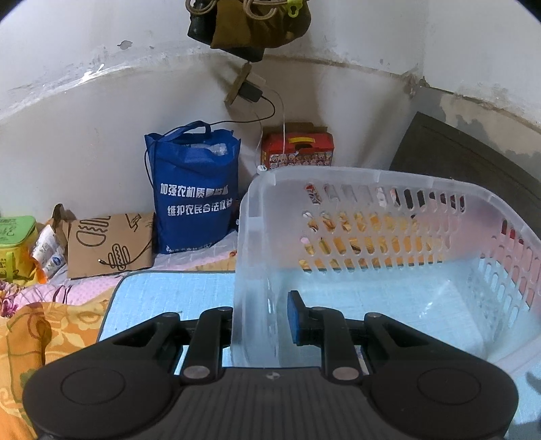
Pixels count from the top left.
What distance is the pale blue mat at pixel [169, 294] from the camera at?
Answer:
10 inches.
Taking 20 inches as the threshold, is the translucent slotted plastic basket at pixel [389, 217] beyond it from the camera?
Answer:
Nope.
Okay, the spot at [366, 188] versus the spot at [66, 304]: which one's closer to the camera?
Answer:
The spot at [366, 188].
